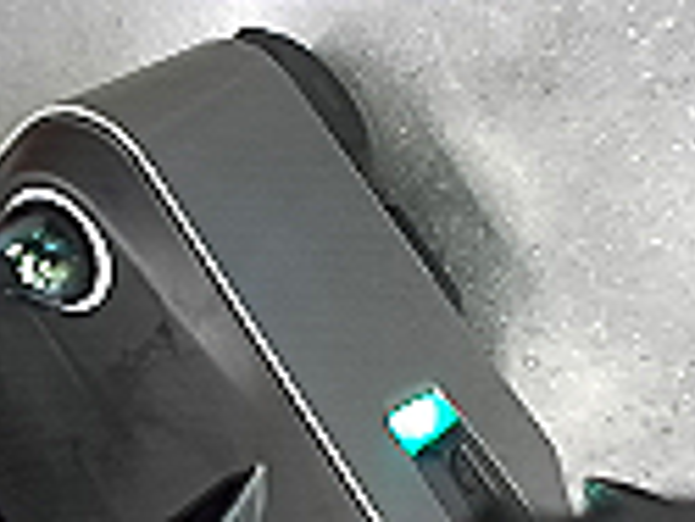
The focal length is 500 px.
Determine whether the spot at (2, 208) is positioned at a distance of less than 0.3 meters from the camera.
=> Yes.
The spot at (530, 380) is how far from the camera? Tell me briefly.
=> 0.463 meters from the camera.
what depth is the spot at (314, 297) at
Tell me briefly.
=> Around 0.213 meters.
Checking: how far is the spot at (425, 497) from my camera right now? Tell me briefly.
=> Close to 0.204 meters.
Any idea how far the spot at (2, 208) is from the spot at (480, 202)? Tell me briefly.
=> 0.332 meters or so.
How far is the spot at (297, 97) from where the picture was taken? Tell me briefly.
=> I'd say 0.272 meters.
If I drew a straight line from the spot at (530, 380) to the spot at (380, 280), how long would it be? Tell me briefly.
=> 0.280 meters or so.
